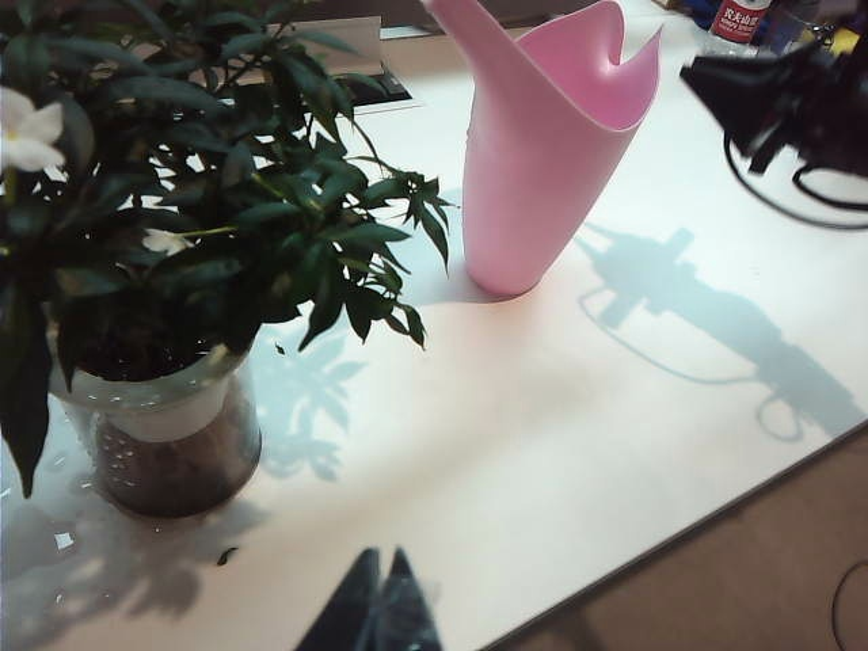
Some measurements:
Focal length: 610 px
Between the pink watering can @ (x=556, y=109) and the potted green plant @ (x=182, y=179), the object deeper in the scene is the pink watering can.
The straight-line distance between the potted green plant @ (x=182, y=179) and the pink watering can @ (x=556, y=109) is 26.0 cm.
